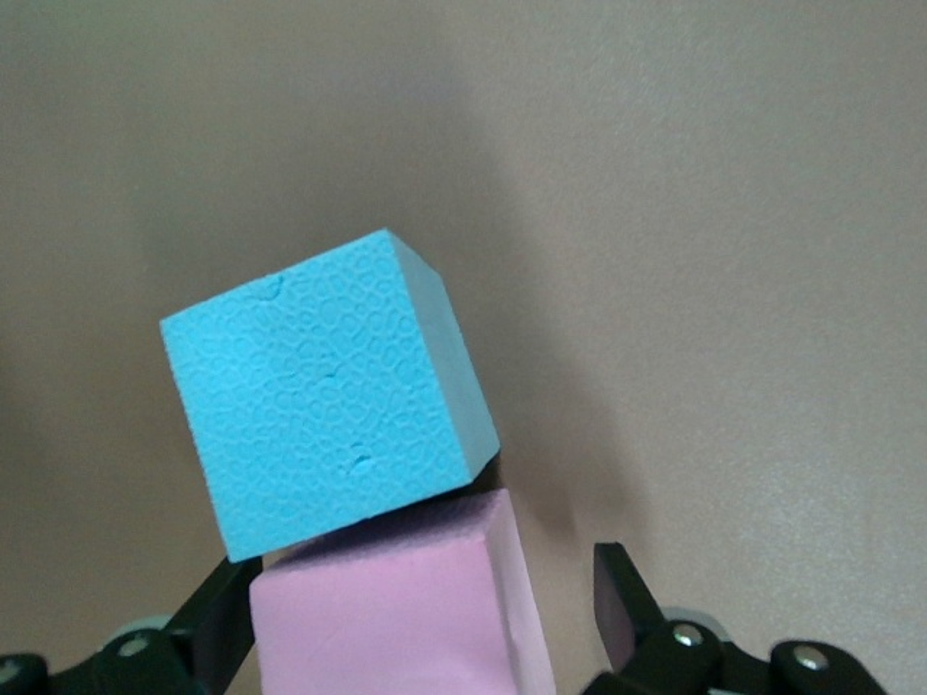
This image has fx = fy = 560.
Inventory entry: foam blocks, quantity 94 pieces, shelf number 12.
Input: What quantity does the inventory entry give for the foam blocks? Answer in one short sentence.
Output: The entry gives a quantity of 94 pieces.
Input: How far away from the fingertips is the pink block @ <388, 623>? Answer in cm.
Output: Distance is 4.3 centimeters.
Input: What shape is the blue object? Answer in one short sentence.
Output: It is shaped like a cube.
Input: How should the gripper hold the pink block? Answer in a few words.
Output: Gently, by its opposite sides.
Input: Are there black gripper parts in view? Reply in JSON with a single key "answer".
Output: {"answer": "yes"}
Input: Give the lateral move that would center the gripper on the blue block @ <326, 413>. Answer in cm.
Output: 2.1 centimeters to the left.
